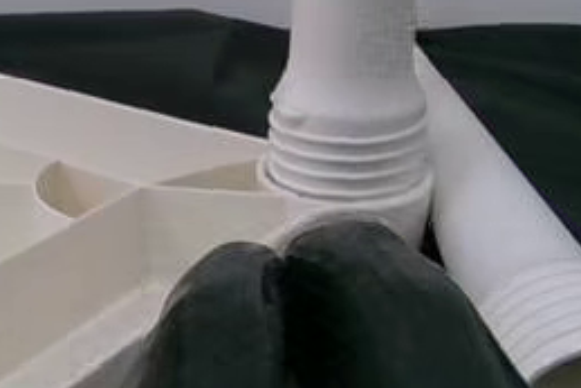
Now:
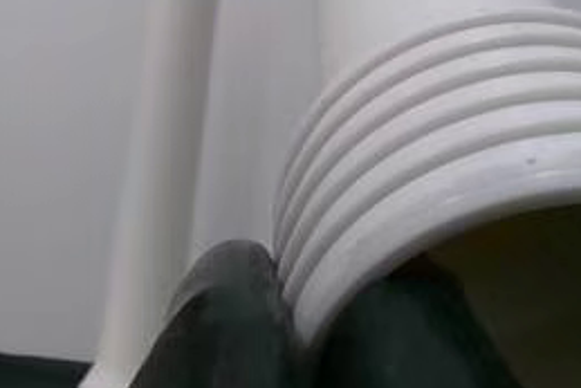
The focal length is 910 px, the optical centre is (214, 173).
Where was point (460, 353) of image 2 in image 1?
on the gripper
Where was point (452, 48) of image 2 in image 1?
moved
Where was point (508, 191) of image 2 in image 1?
moved
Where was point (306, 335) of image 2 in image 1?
on the gripper
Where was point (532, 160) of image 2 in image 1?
moved
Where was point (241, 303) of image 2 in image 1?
on the gripper
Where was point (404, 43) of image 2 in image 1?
moved
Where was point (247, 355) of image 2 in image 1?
on the gripper
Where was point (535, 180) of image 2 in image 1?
moved
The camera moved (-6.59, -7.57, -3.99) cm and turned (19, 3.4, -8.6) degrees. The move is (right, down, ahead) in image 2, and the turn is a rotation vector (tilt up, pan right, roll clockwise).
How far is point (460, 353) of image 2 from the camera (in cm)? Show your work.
In image 1: it moves with the camera, so can't triangulate
Depth ≈ 6.3 cm
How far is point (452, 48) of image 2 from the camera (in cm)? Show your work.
In image 1: it moved, so can't triangulate
Depth ≈ 8.2 cm
